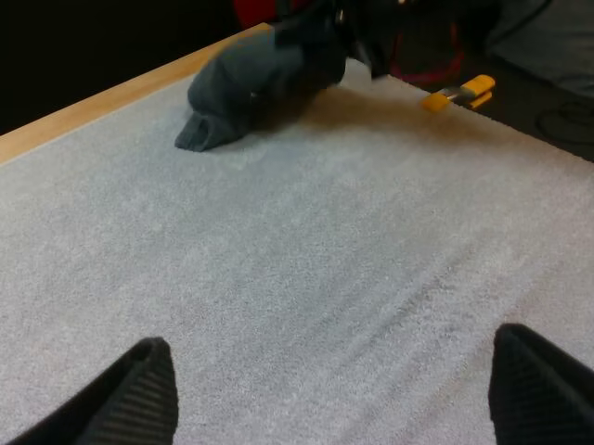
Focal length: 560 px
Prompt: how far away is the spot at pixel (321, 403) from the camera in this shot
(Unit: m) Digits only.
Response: 0.429

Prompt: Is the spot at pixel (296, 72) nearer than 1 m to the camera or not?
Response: yes

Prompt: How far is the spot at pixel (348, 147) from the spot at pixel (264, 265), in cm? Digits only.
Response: 20.6

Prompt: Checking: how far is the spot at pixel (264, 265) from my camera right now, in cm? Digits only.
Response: 52.4

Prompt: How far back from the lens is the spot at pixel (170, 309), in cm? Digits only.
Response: 48.7

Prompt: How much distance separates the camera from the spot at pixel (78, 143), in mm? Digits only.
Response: 641

